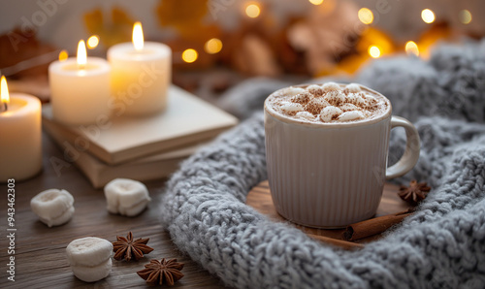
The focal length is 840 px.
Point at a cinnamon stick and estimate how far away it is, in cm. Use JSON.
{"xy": [373, 225], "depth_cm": 58.9}
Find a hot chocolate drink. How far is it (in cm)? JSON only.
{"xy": [328, 103], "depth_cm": 59.7}
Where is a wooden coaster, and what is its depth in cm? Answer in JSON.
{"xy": [326, 235], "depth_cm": 59.7}
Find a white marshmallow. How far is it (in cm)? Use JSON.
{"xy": [126, 197], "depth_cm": 64.1}
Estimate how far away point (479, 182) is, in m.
0.60
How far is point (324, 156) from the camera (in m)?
0.58
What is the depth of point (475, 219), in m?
0.54
